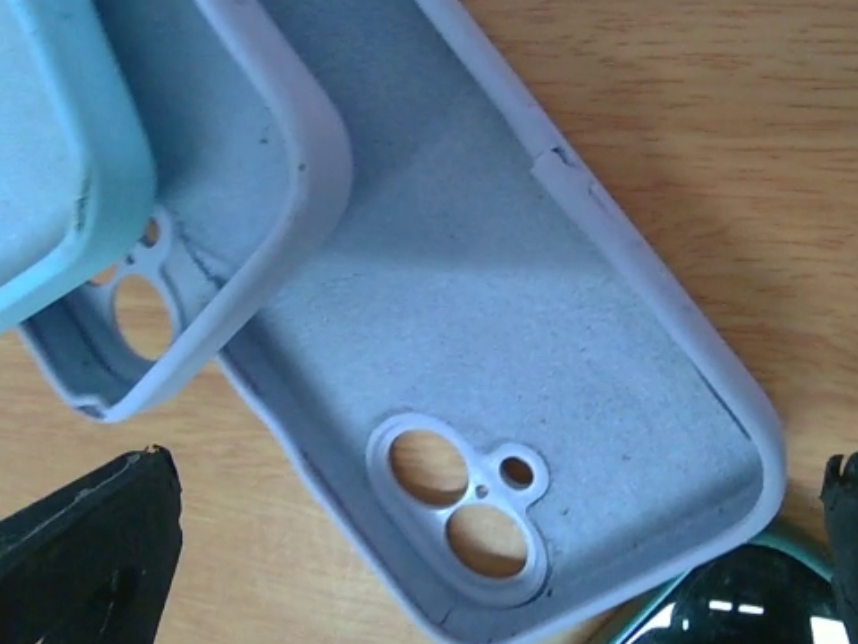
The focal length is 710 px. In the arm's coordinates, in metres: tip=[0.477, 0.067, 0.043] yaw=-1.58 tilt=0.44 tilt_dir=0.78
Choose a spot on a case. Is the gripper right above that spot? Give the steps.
Case: at (42, 172)
Where the gripper would land: (548, 418)
Error right in the picture ~ -0.079 m
Error up in the picture ~ 0.041 m
Picture right, in the arm's axes = (cos(yaw), sin(yaw)) = (cos(-1.58), sin(-1.58)) = (-0.009, -1.000)
Picture up, in the arm's axes = (-sin(yaw), cos(yaw)) = (1.000, -0.009)
Move = error right * picture right + error up * picture up = -0.079 * (-0.009, -1.000) + 0.041 * (1.000, -0.009) = (0.042, 0.079) m
New position = tip + move = (0.477, 0.067) + (0.042, 0.079) = (0.519, 0.146) m
Length of the move = sqrt(0.042**2 + 0.079**2) = 0.089 m
Lined up (within 0.02 m)? 0.089 >= 0.02, so no
